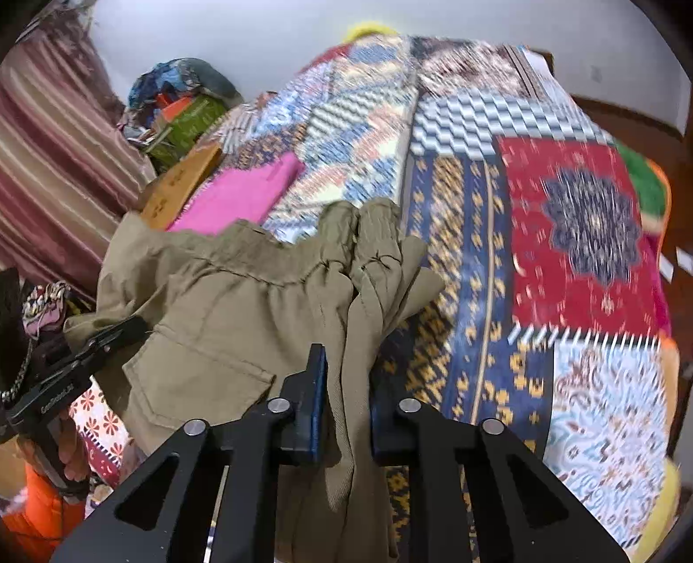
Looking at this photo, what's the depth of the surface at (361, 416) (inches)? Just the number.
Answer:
3.4
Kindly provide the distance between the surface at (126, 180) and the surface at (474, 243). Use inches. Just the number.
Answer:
68.6
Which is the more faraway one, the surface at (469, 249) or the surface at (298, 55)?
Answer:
surface at (298, 55)
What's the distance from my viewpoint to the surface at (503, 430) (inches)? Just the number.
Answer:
2.4
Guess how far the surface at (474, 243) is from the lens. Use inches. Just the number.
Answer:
8.6
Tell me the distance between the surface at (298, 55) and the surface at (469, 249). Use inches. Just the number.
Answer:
57.2
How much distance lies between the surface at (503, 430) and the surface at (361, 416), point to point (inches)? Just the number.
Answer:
1.9
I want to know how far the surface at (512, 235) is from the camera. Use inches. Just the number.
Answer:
8.1
